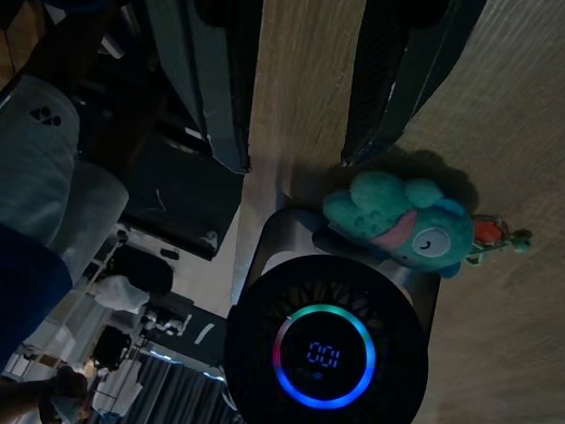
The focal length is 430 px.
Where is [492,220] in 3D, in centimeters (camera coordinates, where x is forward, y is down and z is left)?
(29.6, 0.6, -14.0)

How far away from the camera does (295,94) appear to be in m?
0.252

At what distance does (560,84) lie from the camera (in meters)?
0.204

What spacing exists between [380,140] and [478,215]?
9.25 inches

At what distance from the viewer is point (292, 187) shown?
0.328m

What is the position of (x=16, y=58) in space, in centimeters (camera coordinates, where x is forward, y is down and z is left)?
(110.6, -40.7, 70.5)

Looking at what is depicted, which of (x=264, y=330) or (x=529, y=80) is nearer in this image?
(x=529, y=80)

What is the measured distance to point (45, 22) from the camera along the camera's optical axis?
106.3 cm

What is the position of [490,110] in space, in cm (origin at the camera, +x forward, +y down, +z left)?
(22.6, -5.2, -10.6)

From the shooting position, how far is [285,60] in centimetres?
23.6

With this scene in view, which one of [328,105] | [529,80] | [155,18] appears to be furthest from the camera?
[328,105]

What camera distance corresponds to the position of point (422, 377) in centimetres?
28.5

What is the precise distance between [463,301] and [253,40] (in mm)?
391

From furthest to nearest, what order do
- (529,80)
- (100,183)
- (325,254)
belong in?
(100,183)
(325,254)
(529,80)

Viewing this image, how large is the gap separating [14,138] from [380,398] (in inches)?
29.83

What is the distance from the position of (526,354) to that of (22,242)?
76.9 cm

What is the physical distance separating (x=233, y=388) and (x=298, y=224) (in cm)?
12.2

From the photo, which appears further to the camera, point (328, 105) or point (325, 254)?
point (325, 254)

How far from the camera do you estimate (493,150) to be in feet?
0.808

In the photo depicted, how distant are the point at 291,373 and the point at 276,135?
157 mm

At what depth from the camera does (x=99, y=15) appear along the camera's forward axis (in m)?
0.945

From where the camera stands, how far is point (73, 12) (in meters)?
0.861
